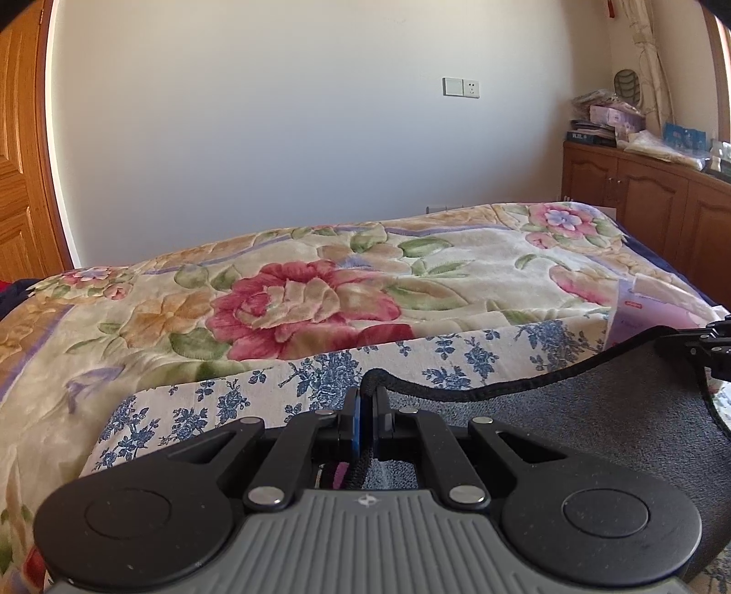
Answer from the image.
- nearer the camera, the spot at pixel (127, 310) or the towel at (594, 411): The towel at (594, 411).
- camera range to the spot at pixel (463, 140): 52 in.
- closer: the spot at pixel (294, 186) or the spot at pixel (179, 361): The spot at pixel (179, 361).
- camera range to the spot at pixel (298, 62): 41 in.
